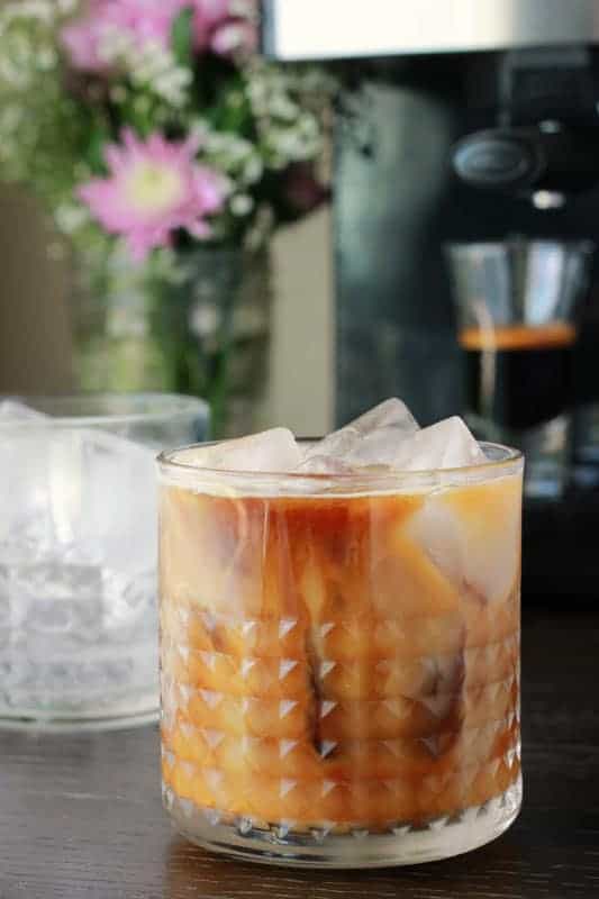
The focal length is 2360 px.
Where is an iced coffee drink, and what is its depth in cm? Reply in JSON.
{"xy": [343, 643], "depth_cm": 55.0}
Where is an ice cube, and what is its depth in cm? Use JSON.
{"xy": [248, 453], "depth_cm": 56.8}
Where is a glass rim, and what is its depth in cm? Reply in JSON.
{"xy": [345, 479], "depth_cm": 54.4}
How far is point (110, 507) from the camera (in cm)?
68.3
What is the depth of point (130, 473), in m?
0.686
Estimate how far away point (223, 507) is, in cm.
55.8
